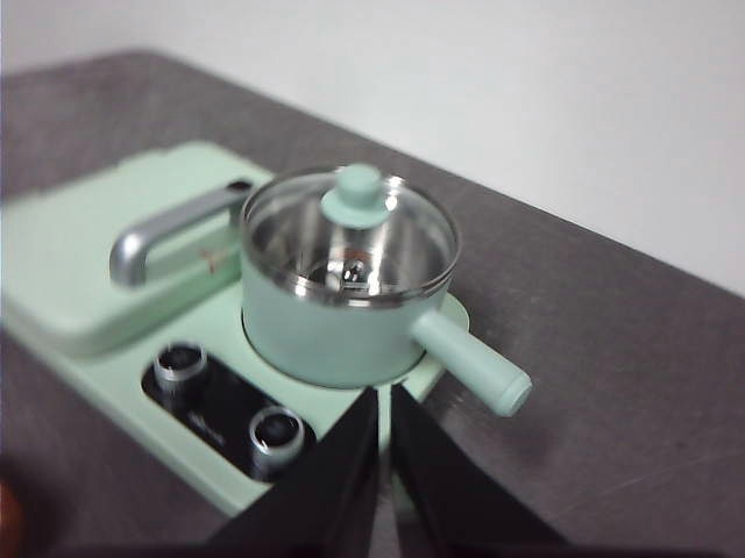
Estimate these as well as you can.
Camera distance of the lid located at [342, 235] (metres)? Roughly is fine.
around 0.38 metres

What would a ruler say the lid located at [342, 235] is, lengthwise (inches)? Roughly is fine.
around 6 inches

